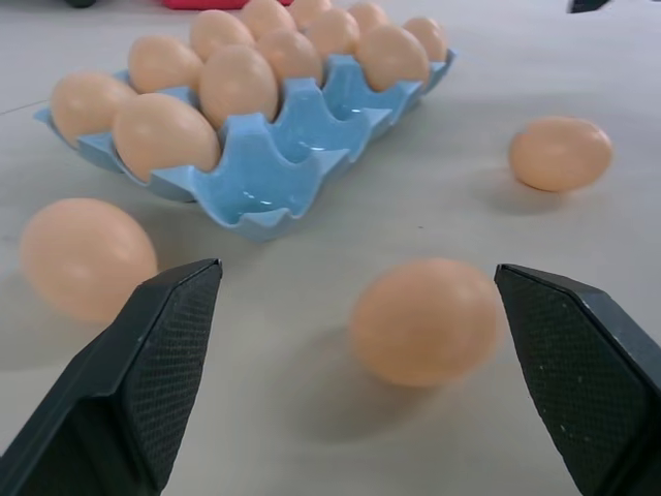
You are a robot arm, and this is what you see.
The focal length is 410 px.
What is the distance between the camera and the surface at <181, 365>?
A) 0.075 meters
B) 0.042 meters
A) 0.075 meters
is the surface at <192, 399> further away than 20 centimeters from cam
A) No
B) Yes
A) No
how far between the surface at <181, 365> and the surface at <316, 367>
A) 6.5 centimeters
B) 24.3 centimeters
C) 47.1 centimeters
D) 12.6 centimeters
A) 6.5 centimeters
